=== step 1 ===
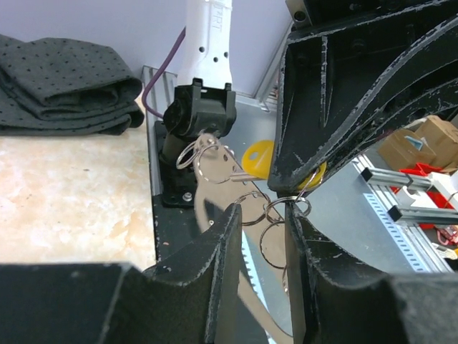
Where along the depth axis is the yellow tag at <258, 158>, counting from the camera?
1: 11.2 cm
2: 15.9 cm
2

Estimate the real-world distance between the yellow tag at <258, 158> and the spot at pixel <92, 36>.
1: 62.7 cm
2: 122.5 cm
1

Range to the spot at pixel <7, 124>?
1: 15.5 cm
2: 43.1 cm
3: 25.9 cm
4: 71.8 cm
2

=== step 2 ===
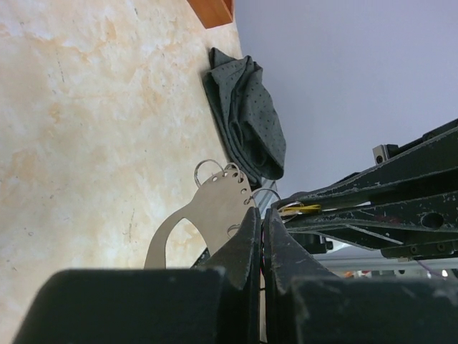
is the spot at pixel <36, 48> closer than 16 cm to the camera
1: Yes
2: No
2

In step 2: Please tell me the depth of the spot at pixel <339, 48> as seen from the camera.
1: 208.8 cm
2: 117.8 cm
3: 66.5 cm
3

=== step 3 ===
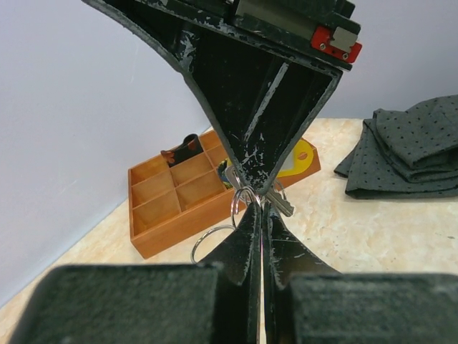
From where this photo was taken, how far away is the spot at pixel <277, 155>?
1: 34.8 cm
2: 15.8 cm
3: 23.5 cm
2

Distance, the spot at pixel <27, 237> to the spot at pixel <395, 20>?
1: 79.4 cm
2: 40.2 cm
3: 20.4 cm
1

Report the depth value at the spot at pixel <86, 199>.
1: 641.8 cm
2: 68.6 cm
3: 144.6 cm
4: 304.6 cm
2

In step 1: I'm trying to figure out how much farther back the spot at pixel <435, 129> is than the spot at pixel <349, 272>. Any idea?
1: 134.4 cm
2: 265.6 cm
2

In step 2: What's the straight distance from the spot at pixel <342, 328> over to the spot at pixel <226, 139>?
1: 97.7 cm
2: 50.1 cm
2

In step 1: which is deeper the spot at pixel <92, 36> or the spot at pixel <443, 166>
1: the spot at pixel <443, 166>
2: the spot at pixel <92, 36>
1

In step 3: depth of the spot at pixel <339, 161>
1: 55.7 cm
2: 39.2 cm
1

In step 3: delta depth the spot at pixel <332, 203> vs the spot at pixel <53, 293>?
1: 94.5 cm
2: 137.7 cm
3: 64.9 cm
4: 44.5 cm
4

